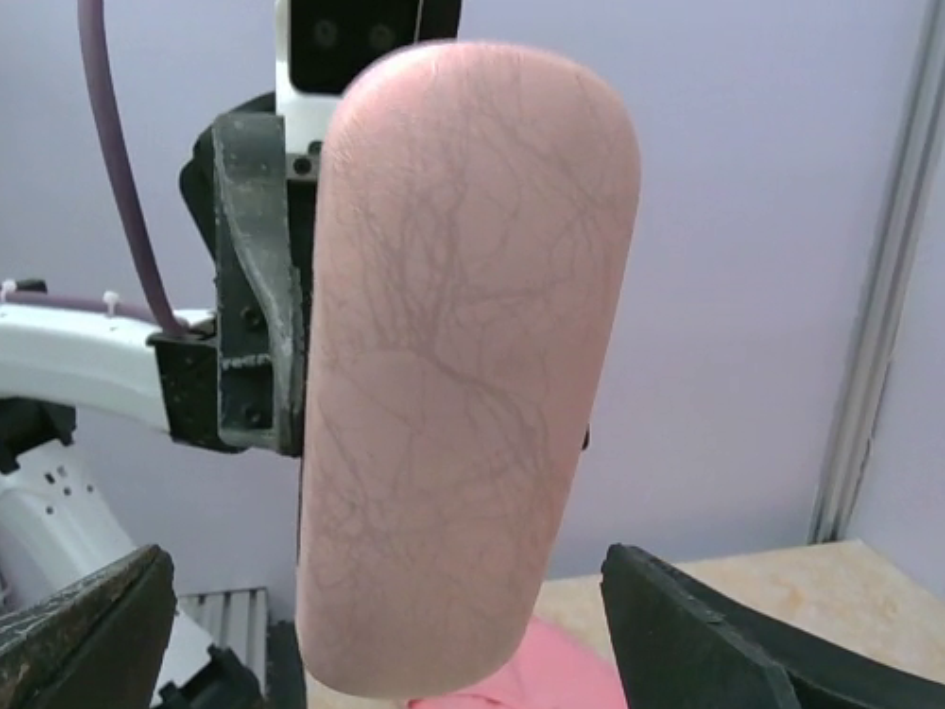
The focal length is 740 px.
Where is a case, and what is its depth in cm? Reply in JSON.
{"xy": [460, 362], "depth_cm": 14.0}
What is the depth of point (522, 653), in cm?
72.6
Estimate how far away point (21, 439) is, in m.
0.49
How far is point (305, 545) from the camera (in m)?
0.17
